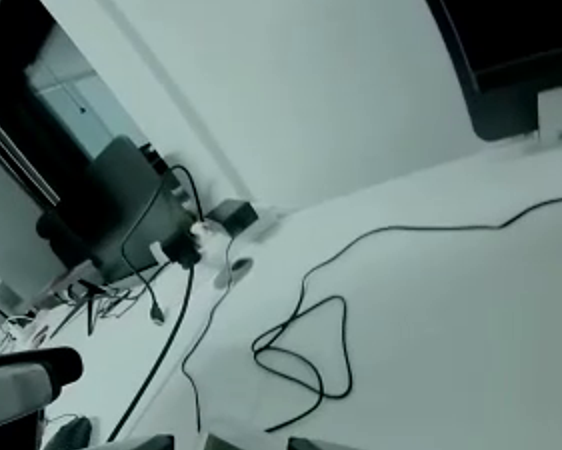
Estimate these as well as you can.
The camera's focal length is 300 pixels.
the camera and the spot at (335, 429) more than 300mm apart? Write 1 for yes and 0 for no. 0
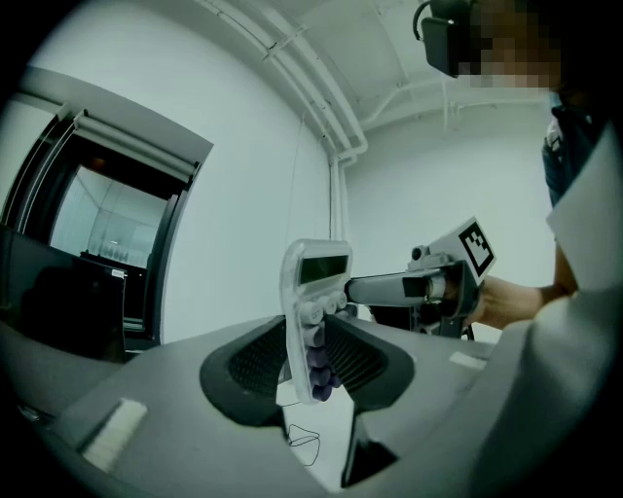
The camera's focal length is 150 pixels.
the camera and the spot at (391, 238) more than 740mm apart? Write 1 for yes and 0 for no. 1
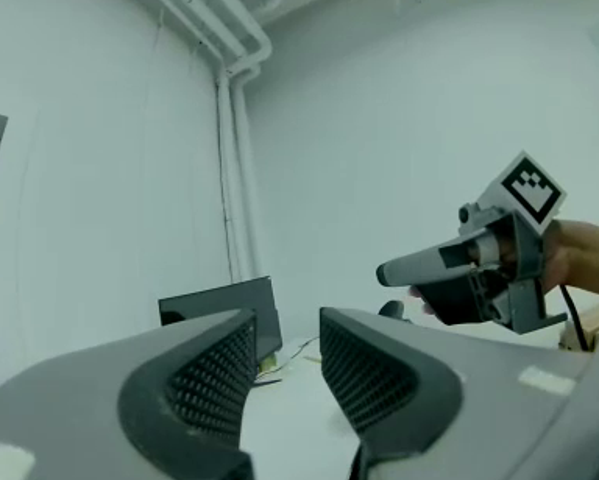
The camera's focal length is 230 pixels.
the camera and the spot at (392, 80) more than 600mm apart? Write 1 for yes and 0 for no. 1
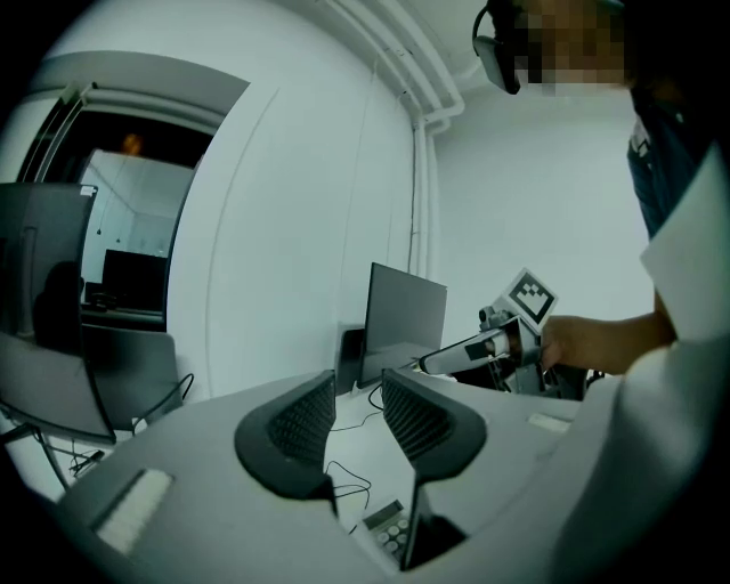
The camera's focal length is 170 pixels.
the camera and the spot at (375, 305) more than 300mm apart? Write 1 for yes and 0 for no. 1
